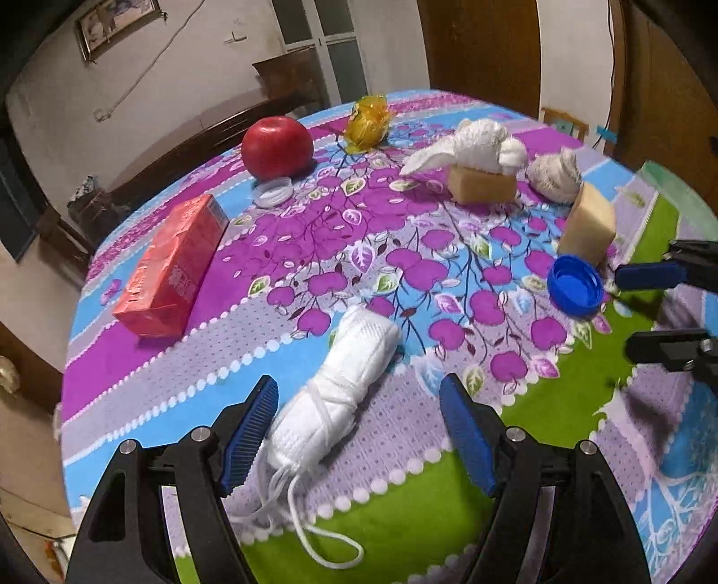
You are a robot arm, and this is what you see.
> So how far away from us is the spot at x=179, y=233 in this picture (cm)?
17.9 cm
> What is the true 3D distance from the spot at x=258, y=247 to the spot at x=305, y=295 (cm)?
7.1 cm
> need distance the spot at x=436, y=342 to the spot at x=465, y=202
(in cm)
12.3 cm
> what depth is the spot at x=483, y=398 at
(in cm)
11.1 cm
> Report the depth difference of the spot at x=465, y=202 with respect to the spot at x=436, y=342. (in cm)
6.0 cm
> ok so the spot at x=305, y=295 and the spot at x=258, y=247, which one is further away from the camera in this shot
The spot at x=258, y=247
